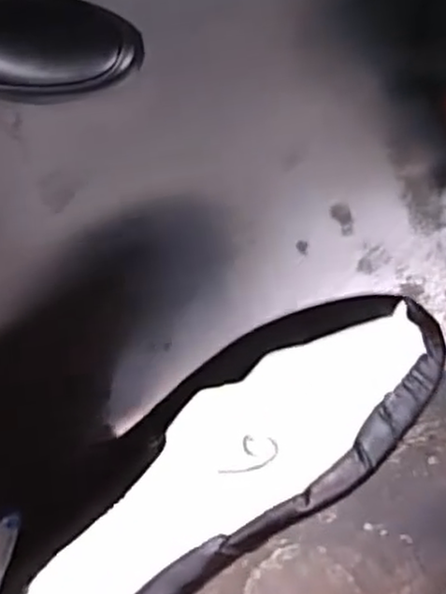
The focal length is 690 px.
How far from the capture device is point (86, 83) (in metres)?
0.521

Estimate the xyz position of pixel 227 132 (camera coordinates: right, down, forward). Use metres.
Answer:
(0.004, -0.142, 0.576)

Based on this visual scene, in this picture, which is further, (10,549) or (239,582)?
(239,582)

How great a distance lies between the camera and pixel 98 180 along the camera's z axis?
558 millimetres

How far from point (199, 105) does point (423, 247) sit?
222mm

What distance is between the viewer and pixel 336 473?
15.30 inches

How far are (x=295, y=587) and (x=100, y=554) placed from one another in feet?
0.785

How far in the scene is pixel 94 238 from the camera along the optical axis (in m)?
0.550

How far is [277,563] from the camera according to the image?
22.59 inches

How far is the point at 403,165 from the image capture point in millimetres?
590

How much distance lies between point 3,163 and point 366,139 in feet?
1.017

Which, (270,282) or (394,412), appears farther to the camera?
(270,282)

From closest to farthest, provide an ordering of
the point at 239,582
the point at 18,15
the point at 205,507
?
the point at 205,507, the point at 18,15, the point at 239,582

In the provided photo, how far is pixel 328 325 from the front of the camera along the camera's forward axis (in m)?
0.395

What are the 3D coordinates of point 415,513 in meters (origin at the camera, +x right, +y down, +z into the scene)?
(0.146, 0.161, 0.585)

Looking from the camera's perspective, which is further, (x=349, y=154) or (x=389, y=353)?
(x=349, y=154)

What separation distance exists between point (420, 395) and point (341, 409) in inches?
1.85

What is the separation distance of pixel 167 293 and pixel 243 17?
0.844 feet

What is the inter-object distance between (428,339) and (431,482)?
0.219 m

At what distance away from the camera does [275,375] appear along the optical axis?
0.384 metres

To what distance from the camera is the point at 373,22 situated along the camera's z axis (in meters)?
0.584

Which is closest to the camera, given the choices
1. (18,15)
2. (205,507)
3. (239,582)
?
(205,507)

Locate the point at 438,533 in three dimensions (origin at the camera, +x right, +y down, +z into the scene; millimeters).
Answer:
(163, 176, 587)
